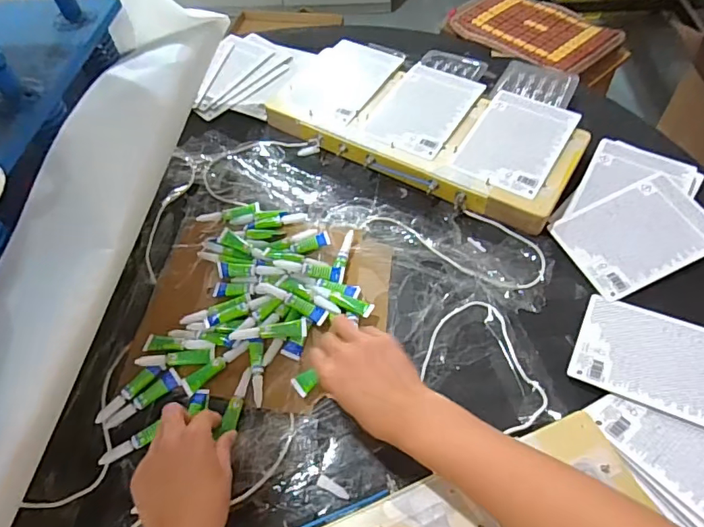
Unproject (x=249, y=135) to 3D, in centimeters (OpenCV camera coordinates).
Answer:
(-15.6, -19.4, 73.3)

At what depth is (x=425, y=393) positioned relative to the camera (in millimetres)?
396

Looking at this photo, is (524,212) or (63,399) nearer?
(63,399)

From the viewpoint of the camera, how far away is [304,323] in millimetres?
521

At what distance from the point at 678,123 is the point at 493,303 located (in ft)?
4.445

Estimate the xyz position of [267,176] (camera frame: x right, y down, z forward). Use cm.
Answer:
(-11.8, -12.2, 67.8)

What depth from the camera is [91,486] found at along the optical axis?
46.5 centimetres

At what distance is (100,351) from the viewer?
0.545m

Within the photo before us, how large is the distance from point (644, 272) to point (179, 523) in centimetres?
52.7

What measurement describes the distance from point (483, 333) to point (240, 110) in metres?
0.504

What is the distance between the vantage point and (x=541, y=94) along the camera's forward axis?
716 mm

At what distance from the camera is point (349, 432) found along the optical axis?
1.577ft

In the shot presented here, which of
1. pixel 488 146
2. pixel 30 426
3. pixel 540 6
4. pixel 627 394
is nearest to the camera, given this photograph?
pixel 30 426

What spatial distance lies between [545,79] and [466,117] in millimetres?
165

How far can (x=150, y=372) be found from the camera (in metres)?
0.518

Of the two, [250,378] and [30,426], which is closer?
[30,426]

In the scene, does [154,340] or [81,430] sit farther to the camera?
[154,340]

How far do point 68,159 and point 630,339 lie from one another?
1.888ft

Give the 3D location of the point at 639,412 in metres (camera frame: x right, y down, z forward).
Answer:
(0.269, 0.139, 0.461)

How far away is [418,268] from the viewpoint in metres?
0.582

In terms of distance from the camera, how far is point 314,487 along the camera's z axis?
45.9cm

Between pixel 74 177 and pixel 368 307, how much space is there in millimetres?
310

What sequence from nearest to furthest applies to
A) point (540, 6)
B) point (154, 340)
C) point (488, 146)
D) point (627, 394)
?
point (627, 394) < point (154, 340) < point (488, 146) < point (540, 6)
